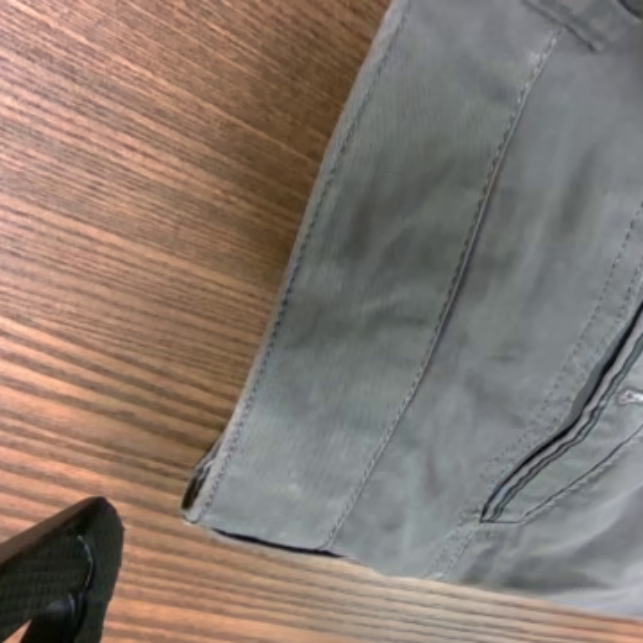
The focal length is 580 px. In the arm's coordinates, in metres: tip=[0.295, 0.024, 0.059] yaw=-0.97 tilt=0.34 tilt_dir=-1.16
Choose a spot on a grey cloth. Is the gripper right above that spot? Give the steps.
Grey cloth: at (622, 313)
Spot straight below the gripper: (310, 317)
Error right in the picture ~ 0.099 m
Error up in the picture ~ -0.012 m
Picture right, in the arm's axes = (cos(yaw), sin(yaw)) = (cos(-0.97), sin(-0.97)) = (0.565, -0.825)
Picture up, in the arm's axes = (-sin(yaw), cos(yaw)) = (0.825, 0.565)
Move = error right * picture right + error up * picture up = 0.099 * (0.565, -0.825) + (-0.012) * (0.825, 0.565) = (0.046, -0.088) m
New position = tip + move = (0.295, 0.024) + (0.046, -0.088) = (0.341, -0.064) m
Distance to move = sqrt(0.046**2 + (-0.088)**2) = 0.099 m
Lined up (within 0.02 m)? 0.099 >= 0.02, so no
